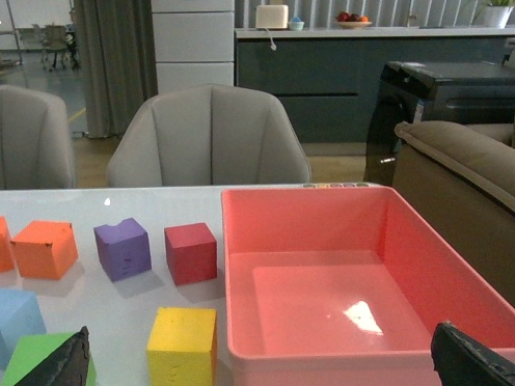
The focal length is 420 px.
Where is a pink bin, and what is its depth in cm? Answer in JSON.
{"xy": [500, 333], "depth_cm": 35.9}
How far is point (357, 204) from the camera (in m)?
0.592
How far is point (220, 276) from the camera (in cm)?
58.4
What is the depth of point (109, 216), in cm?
76.7
